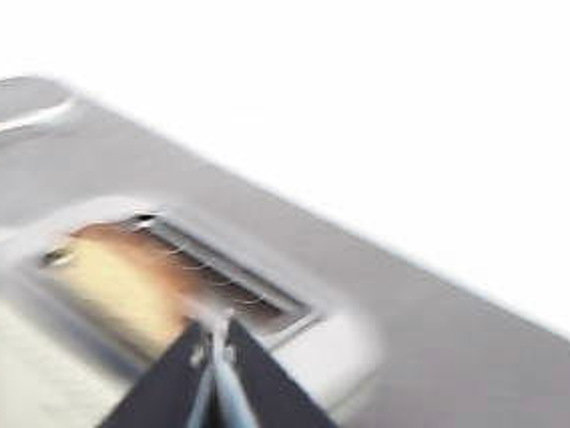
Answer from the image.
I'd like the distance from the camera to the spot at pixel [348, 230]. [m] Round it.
0.97 metres
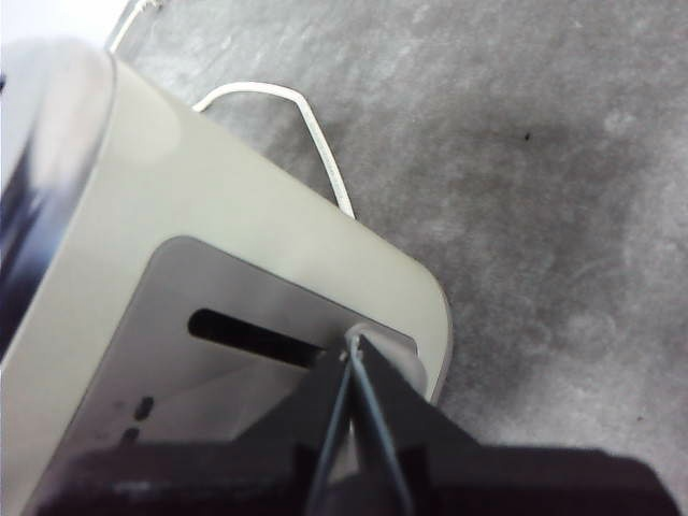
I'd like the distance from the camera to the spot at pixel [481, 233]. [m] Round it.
0.23 metres
